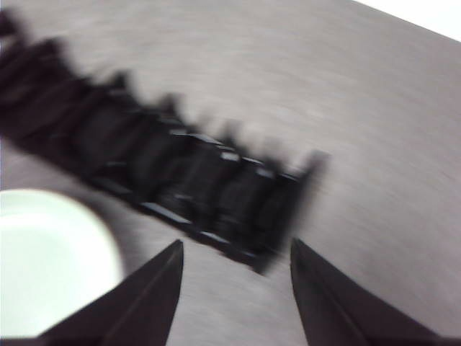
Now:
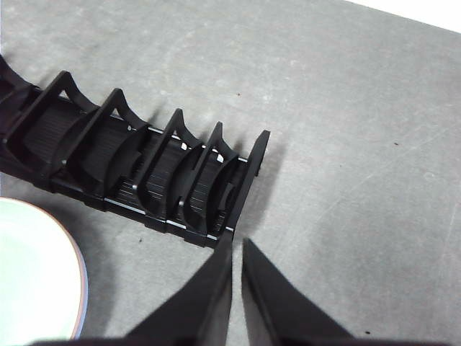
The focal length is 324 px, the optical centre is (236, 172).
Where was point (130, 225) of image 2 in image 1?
[168, 233]
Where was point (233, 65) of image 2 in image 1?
[282, 75]
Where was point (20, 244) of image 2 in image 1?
[59, 239]
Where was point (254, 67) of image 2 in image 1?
[304, 80]
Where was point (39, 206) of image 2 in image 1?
[80, 201]
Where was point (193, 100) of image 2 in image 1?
[240, 108]
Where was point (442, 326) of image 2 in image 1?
out of view
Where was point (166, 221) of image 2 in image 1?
[206, 233]
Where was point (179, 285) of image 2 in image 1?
[213, 300]
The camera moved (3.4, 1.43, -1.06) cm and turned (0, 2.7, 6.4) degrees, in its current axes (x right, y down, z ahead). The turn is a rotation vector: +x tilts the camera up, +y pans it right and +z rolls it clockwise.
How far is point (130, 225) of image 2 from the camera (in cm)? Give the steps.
In image 1: (168, 233)
Lens distortion: small
Without the rotation = (168, 233) rotated by (0, -2.7, -6.4) degrees = (159, 242)
Disparity in x = 159 - 130 = 29 px
Pixels from centre = 159 - 236 = -77 px
Depth = (focal length * move right - pixels from centre * move ahead) / disparity = (324 * 3.4 - (-77) * (-1.06)) / 29 = (1101.6 - 81.62) / 29 = 1019.98 / 29 = 35.2 cm
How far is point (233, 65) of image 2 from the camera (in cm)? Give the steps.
In image 1: (282, 75)
Lens distortion: small
Without the rotation = (282, 75) rotated by (0, -2.7, -6.4) degrees = (256, 72)
Disparity in x = 256 - 233 = 23 px
Pixels from centre = 256 - 236 = 20 px
Depth = (focal length * move right - pixels from centre * move ahead) / disparity = (324 * 3.4 - 20 * (-1.06)) / 23 = (1101.6 - (-21.2)) / 23 = 1122.8 / 23 = 48.8 cm
